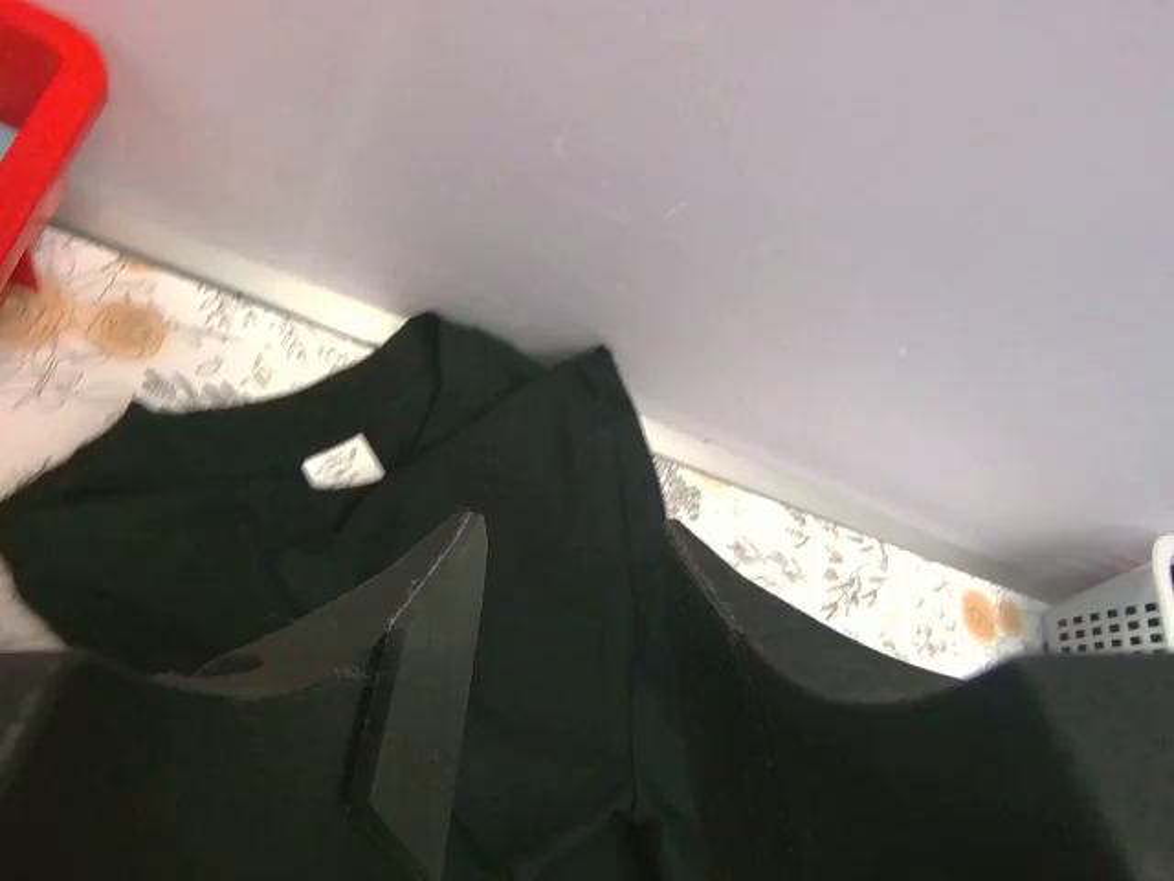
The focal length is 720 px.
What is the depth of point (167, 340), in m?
0.312
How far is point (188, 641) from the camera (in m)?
0.273
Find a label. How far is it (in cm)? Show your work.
Pixel: (343, 467)
Edges: (311, 484), (375, 454)
Span in the image = √((375 − 311)² + (484 − 454)²) = 71 px
Physical span ≈ 3.2 cm
Distance = focal length × physical span ÷ span in the image = 720 × 3.2 ÷ 71 = 32.5 cm
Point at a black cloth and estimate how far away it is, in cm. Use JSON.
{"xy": [180, 536], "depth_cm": 28.2}
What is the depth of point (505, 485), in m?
0.361
